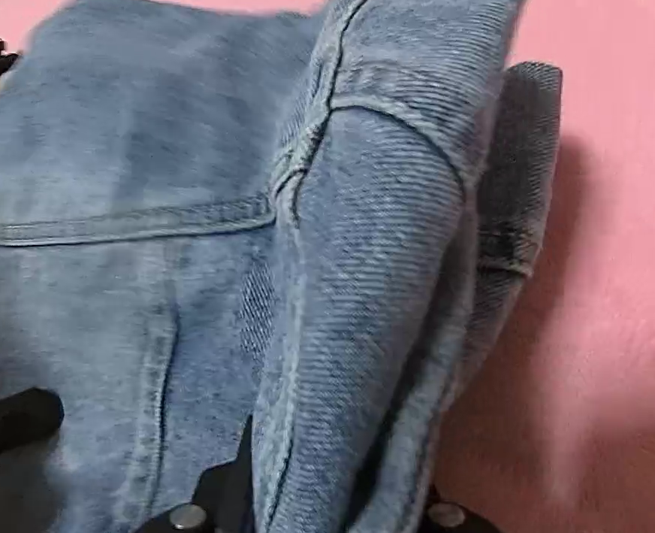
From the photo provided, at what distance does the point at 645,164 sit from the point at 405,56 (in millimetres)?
100

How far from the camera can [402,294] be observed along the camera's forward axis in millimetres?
72

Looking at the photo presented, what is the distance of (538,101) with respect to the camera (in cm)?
10.4

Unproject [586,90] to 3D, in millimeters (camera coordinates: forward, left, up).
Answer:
(141, -95, 67)

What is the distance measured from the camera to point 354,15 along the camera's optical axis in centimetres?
9.2

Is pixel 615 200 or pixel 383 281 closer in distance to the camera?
pixel 383 281

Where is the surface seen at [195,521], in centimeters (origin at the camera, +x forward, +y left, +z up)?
(7.4, 2.5, -4.7)

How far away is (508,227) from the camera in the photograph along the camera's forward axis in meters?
0.103

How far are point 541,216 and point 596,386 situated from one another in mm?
50

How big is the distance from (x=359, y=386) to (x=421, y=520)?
33 mm

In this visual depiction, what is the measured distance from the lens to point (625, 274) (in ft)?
0.376

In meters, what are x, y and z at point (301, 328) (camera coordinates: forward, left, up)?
(0.074, 0.004, -0.010)

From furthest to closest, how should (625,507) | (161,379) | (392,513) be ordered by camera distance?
(161,379)
(625,507)
(392,513)

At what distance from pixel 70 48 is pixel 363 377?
0.655 ft

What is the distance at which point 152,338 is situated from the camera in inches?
6.06

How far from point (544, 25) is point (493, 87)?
0.124 m

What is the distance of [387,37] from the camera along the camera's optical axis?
8.4 centimetres

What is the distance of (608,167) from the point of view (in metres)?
0.128

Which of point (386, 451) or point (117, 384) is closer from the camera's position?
point (386, 451)

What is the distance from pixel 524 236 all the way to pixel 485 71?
43mm

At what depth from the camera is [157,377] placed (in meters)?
0.149

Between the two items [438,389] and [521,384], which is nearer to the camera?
[438,389]

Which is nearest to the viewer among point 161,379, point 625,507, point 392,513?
point 392,513
